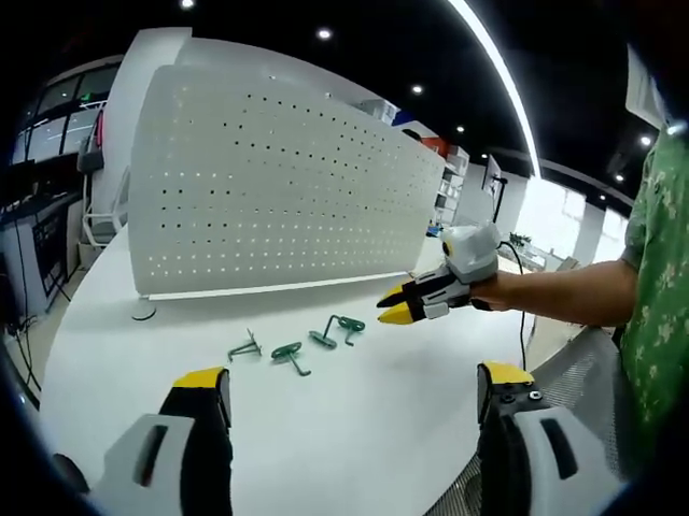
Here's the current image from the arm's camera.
distance camera the table near 355,430
Answer:
190 millimeters
distance camera the surface at 321,332
Answer:
340 millimeters
distance camera the surface at 310,115
Answer:
318 millimeters
distance camera the surface at 185,282
Answer:
303 millimeters
distance camera the surface at 402,339
Answer:
367 millimeters
distance camera the surface at 267,398
Answer:
203 millimeters
